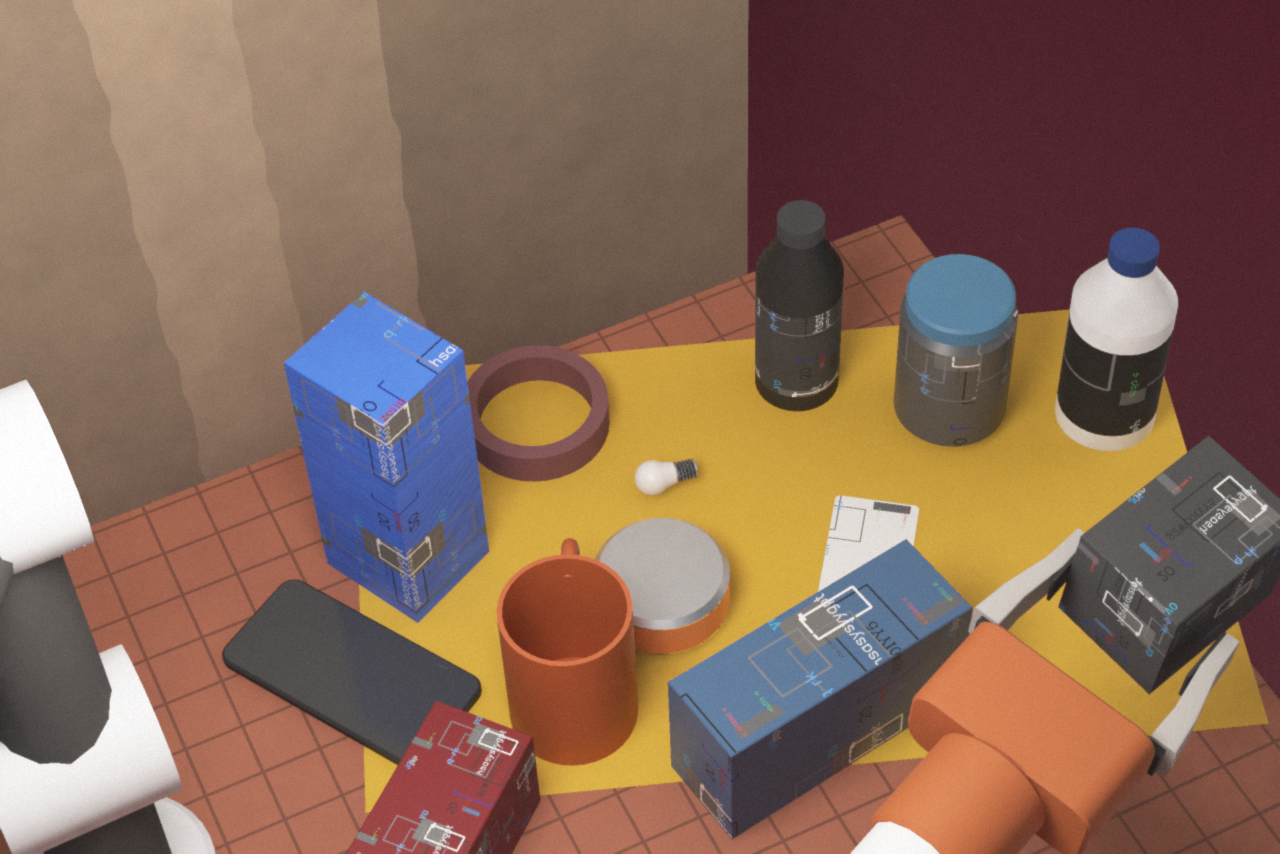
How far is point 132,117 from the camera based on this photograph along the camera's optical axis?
172.4 cm

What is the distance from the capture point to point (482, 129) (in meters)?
1.886

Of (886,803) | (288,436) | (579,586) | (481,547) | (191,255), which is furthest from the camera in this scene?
(288,436)

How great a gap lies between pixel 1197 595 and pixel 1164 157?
186.4cm

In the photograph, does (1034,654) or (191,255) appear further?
(191,255)

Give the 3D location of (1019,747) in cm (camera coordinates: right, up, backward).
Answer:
(19.1, -16.2, -125.5)

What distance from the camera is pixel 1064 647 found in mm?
1525

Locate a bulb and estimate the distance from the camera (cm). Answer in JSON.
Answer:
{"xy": [663, 475], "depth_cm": 159.6}

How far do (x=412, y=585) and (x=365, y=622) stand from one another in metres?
0.046

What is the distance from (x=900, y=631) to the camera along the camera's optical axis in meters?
1.426

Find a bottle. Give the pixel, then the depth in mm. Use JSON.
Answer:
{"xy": [798, 312], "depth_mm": 1575}

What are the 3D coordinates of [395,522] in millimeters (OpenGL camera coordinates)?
(-145, -57, -1474)

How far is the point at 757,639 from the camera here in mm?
1425

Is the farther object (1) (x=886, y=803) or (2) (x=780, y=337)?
(2) (x=780, y=337)

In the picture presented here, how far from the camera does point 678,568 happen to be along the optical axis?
1.529m

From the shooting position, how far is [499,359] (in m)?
1.656

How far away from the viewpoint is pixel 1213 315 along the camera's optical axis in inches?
114.24

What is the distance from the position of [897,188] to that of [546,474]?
4.977ft

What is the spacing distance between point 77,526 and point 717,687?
0.404 metres
